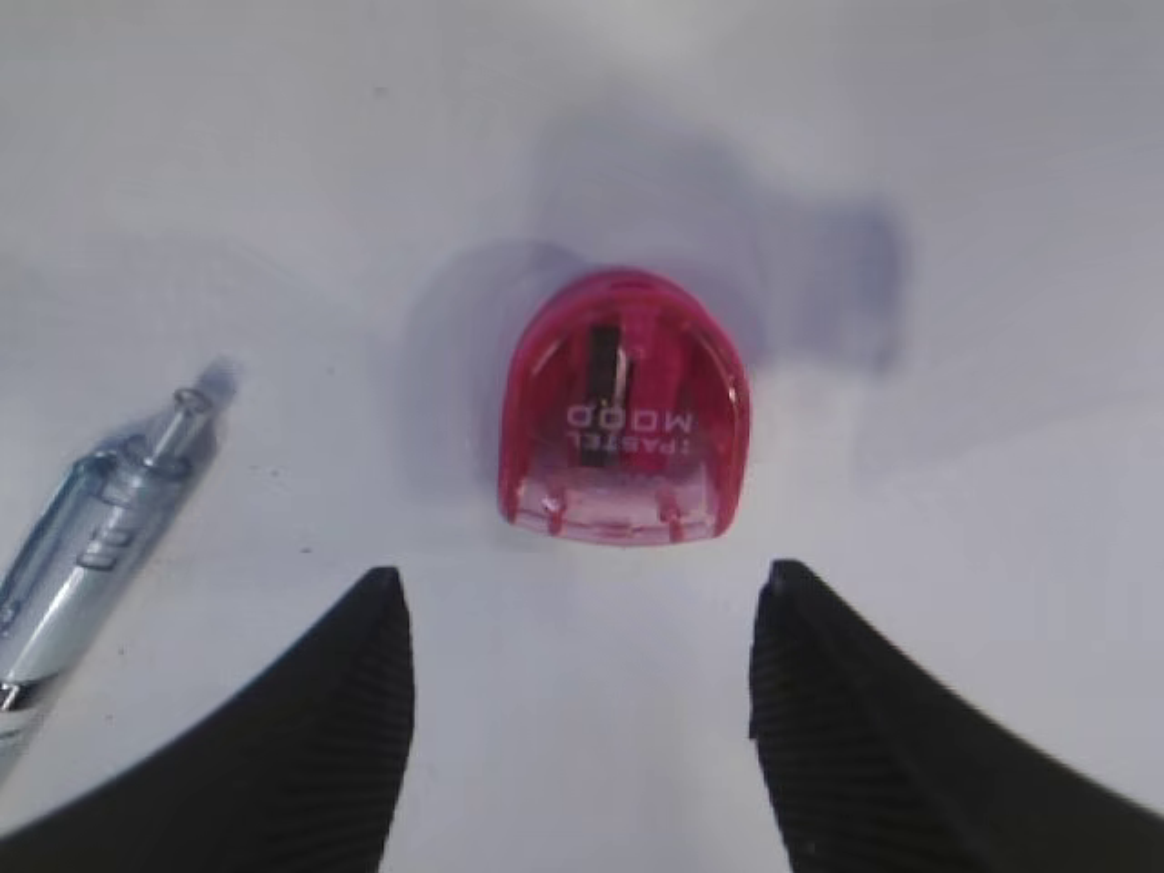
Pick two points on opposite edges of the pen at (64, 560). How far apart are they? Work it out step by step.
Physical size ~ 1.6 cm
Edges: (28, 537), (119, 596)
Size in the image = sqrt((119 - 28)**2 + (596 - 537)**2) = 108 px
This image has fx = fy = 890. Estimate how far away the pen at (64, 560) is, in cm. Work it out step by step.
Depth = focal length * physical size / size in the image = 890 * 1.6 / 108 = 13.2 cm
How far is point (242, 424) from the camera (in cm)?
14.0
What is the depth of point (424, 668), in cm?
15.5
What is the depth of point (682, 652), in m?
0.156
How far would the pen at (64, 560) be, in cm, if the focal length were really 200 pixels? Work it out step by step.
Depth = focal length * physical size / size in the image = 200 * 1.6 / 108 = 3.0 cm
